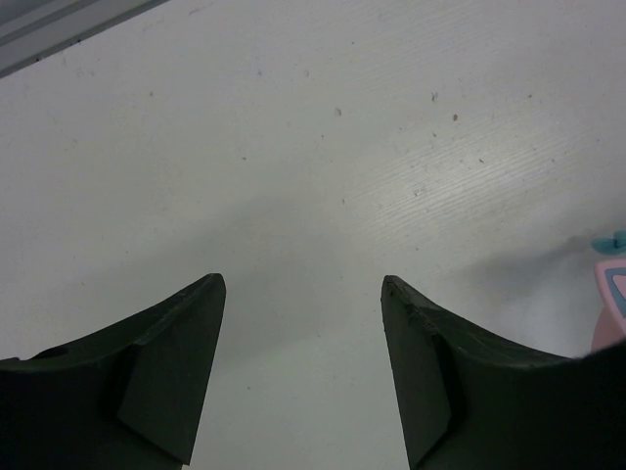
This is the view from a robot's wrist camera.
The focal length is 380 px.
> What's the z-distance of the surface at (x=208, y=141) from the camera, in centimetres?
Approx. 36.5 centimetres
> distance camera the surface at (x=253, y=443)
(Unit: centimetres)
Approx. 37.4 centimetres
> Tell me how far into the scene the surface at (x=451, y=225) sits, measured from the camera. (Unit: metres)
Approx. 0.355 metres
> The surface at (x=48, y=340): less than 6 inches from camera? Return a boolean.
False
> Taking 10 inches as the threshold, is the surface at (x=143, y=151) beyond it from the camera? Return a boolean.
True
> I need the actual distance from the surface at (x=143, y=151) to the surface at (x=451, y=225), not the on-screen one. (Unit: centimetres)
Approx. 30.1 centimetres
